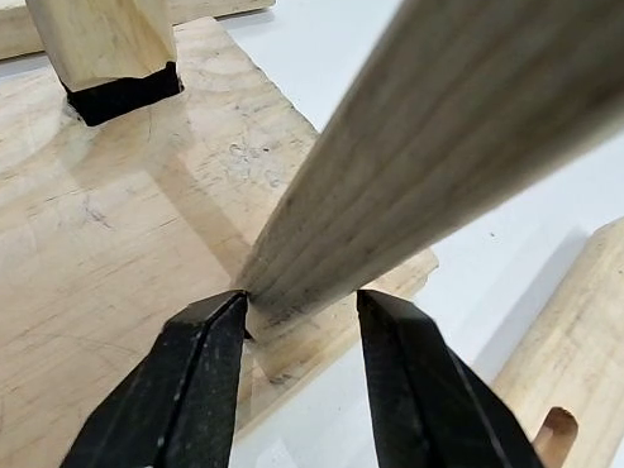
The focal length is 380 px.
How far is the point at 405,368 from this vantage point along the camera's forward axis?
0.06m

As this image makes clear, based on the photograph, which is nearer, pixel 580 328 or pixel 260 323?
pixel 260 323

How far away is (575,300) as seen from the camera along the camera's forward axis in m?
0.14

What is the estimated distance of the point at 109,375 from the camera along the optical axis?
0.09 m

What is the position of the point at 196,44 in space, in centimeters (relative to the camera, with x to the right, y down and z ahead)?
(-4.6, -7.5, 16.5)

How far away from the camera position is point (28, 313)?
10.0 centimetres

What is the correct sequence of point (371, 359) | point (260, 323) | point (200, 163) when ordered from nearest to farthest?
point (371, 359), point (260, 323), point (200, 163)

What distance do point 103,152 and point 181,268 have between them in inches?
1.99

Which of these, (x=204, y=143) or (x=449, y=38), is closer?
(x=449, y=38)

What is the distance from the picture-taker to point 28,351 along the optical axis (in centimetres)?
9.5

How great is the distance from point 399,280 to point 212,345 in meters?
0.08

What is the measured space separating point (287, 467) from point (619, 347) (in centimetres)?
12.3

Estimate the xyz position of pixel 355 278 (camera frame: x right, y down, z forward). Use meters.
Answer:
(0.008, 0.008, 0.070)

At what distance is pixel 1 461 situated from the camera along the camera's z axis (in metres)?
0.08

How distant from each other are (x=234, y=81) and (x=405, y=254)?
0.410 feet

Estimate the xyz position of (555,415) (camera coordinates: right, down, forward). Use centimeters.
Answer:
(8.0, 6.0, 12.2)

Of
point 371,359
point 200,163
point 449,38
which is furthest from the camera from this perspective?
point 200,163

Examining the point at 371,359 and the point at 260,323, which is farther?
the point at 260,323

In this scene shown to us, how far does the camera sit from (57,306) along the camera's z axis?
0.10m

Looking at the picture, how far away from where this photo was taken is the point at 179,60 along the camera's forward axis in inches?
6.25

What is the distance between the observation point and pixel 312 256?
7.1cm

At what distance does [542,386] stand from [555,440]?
18 mm

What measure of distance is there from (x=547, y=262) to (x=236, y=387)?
0.497ft
